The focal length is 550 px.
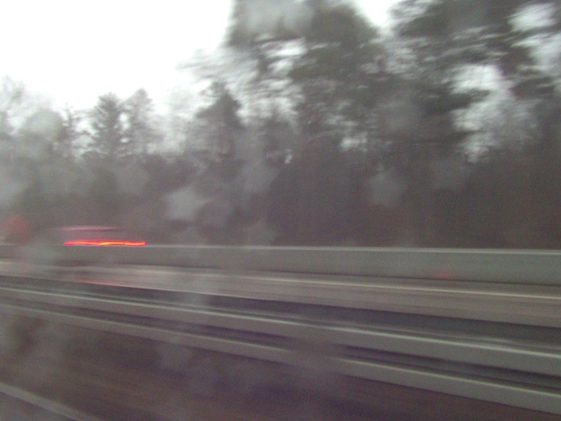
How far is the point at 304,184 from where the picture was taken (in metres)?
35.9

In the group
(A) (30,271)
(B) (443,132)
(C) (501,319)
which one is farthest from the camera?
(B) (443,132)

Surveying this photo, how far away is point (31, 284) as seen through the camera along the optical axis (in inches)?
275

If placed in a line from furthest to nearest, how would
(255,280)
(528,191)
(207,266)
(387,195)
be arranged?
1. (387,195)
2. (528,191)
3. (207,266)
4. (255,280)

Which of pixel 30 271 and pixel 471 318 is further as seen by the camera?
pixel 30 271

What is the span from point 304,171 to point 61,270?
30.3 meters

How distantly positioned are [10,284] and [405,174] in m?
28.3

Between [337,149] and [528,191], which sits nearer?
[528,191]

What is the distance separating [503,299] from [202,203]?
2484 mm

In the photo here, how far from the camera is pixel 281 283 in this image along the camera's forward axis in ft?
13.5

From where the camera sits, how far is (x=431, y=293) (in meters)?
3.56

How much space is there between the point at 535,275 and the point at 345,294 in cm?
119

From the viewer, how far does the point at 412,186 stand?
34.7 m

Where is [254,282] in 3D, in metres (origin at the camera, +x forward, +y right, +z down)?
(4.27, -0.21, 0.55)

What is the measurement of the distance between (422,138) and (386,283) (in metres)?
44.6

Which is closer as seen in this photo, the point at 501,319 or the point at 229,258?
the point at 501,319

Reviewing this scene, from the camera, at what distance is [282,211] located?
13.3 feet

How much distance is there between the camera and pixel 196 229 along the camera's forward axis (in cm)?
473

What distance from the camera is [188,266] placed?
4651mm

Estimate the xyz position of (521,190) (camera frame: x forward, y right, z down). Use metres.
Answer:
(28.69, 11.85, -0.97)

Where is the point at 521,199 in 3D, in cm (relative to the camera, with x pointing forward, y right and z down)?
(2881, 1194, -50)

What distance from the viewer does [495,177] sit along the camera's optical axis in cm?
3079

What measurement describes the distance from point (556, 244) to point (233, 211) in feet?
7.17
